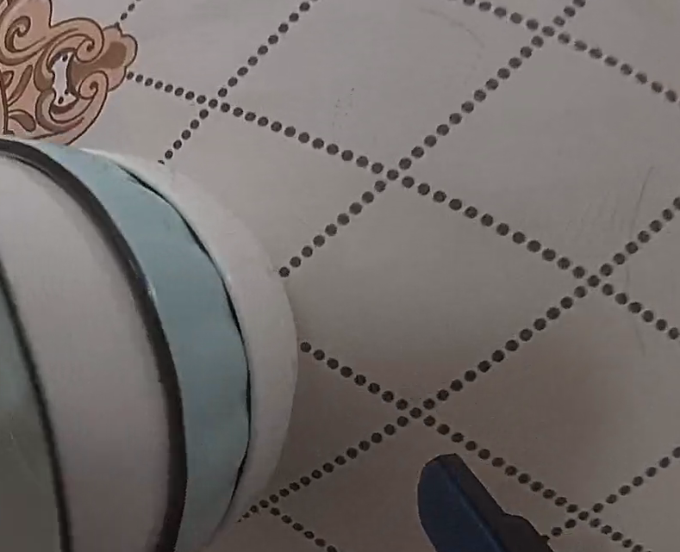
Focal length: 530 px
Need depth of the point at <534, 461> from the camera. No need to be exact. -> about 0.14 metres
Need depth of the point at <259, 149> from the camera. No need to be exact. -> about 0.16 metres
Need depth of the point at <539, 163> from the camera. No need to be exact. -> about 0.13 metres
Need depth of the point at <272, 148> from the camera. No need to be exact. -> about 0.16 metres
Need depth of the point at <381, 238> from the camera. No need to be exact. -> about 0.15 metres
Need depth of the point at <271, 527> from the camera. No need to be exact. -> about 0.17 metres
